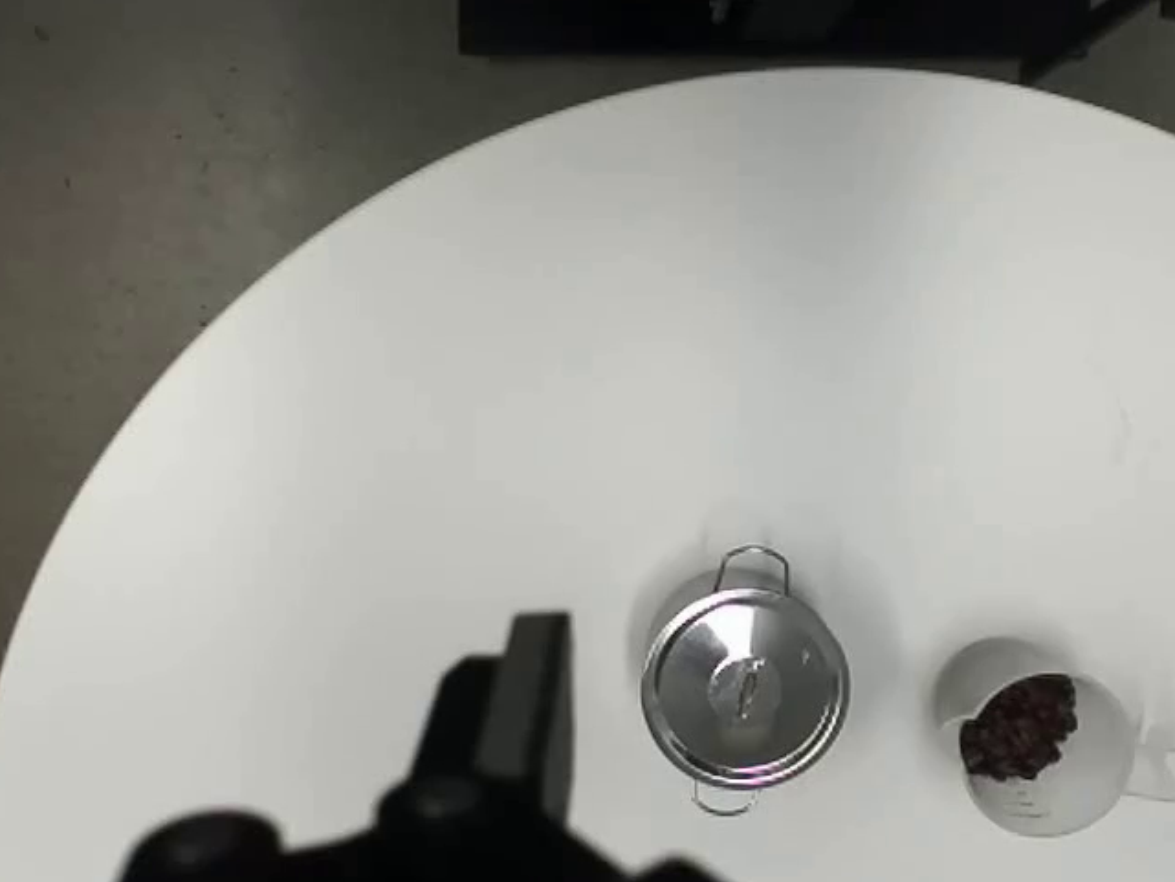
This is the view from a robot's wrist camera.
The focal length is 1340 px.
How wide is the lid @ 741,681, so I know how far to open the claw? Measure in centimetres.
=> About 10 centimetres.
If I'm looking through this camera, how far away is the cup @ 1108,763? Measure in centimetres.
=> About 65 centimetres.
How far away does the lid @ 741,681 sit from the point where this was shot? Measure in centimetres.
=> About 66 centimetres.
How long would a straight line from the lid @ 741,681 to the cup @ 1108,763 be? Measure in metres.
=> About 0.18 metres.
